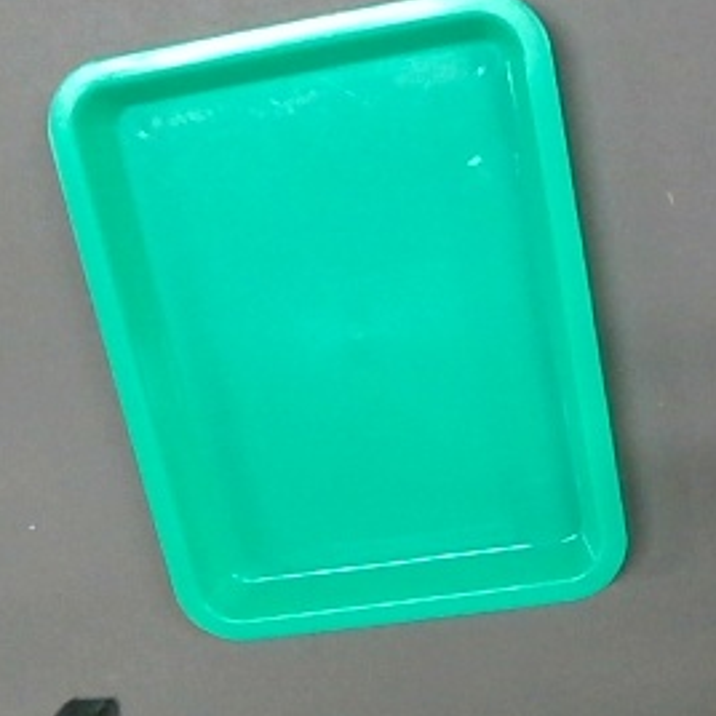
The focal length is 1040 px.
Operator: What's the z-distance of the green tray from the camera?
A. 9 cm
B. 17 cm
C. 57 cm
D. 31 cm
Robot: C
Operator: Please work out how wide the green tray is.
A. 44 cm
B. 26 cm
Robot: B
